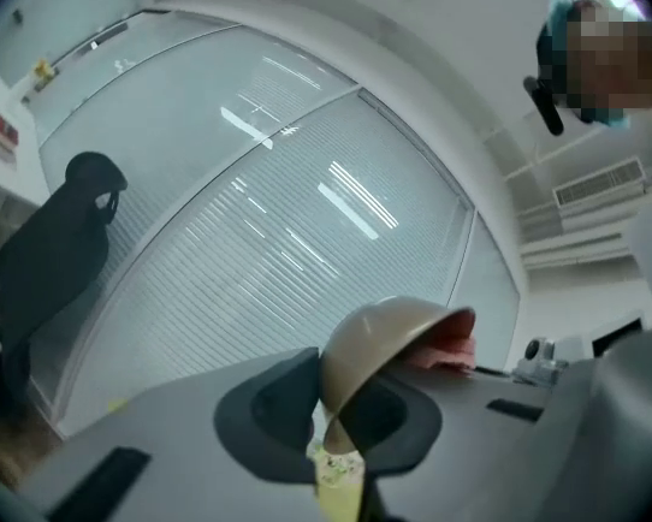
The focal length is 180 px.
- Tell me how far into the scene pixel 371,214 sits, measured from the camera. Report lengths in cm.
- It's about 69 cm away.
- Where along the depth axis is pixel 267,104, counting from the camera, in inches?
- 24 in or so.
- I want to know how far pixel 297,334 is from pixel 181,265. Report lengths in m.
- approx 0.41 m
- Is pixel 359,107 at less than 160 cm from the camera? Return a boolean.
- true
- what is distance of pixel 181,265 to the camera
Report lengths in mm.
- 442 mm.
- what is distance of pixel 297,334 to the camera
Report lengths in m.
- The depth is 0.53 m.
